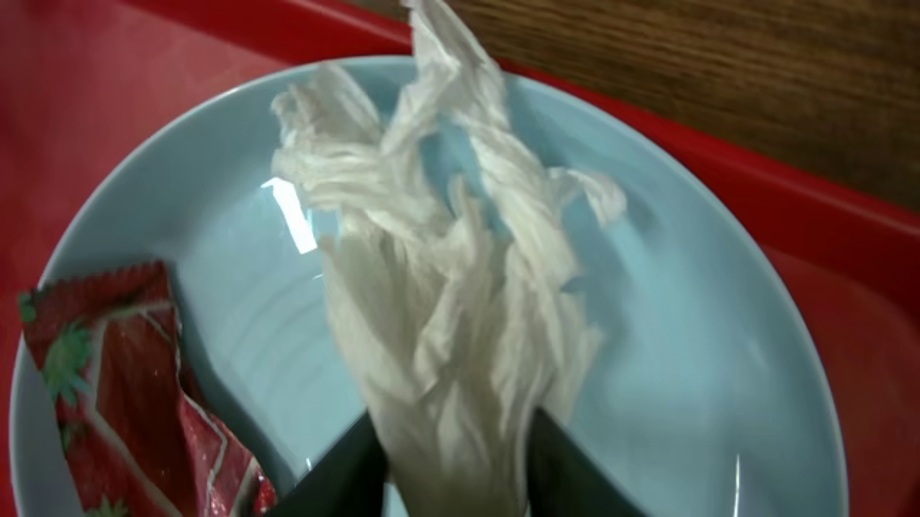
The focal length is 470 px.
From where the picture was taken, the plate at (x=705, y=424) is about 10.2 cm away.
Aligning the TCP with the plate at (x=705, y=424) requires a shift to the right.
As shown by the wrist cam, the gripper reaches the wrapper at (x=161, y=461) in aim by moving down.
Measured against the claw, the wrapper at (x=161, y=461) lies left.
